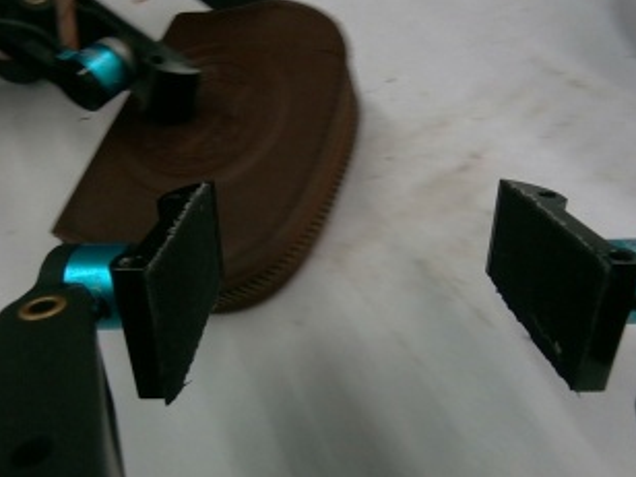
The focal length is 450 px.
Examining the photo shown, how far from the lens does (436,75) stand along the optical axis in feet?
0.618

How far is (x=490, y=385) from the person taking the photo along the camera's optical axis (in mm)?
117

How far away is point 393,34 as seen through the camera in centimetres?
20.9

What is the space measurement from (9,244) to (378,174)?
0.145 m

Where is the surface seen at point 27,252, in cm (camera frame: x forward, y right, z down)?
(17.0, -11.0, 0.5)

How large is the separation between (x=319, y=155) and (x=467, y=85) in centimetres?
8.3

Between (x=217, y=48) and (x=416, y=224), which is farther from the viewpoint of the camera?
(x=217, y=48)

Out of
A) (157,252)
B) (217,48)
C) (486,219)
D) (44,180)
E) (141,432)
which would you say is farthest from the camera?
(44,180)

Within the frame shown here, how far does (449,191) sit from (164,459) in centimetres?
12.0

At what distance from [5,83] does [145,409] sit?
8.28 inches

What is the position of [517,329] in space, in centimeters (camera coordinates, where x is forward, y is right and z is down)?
(12.4, 5.5, 2.5)

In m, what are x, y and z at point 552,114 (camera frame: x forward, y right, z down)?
(0.166, 0.087, -0.046)

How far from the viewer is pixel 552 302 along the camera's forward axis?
0.082m

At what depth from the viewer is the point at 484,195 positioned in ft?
0.494

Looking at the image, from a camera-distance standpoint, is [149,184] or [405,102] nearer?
[149,184]

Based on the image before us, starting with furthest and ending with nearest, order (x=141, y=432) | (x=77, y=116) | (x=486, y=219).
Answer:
(x=77, y=116), (x=486, y=219), (x=141, y=432)

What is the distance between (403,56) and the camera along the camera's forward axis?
198 millimetres

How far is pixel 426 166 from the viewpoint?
161 millimetres

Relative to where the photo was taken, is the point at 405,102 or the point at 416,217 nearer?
the point at 416,217

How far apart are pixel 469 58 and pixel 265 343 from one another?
146 millimetres

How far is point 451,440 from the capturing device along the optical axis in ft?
0.366

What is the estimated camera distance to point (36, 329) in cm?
6.1

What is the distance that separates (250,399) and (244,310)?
28 millimetres
